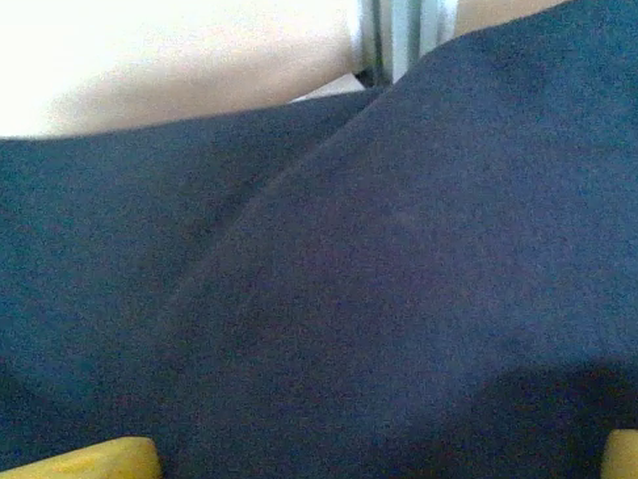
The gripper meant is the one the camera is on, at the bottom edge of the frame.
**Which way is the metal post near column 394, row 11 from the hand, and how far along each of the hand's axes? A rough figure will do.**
right: 0.01 meters, up: 0.07 meters, forward: 0.22 meters

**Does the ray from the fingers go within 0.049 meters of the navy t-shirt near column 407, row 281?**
yes

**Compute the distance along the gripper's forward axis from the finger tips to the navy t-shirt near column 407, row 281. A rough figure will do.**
about 0.02 meters

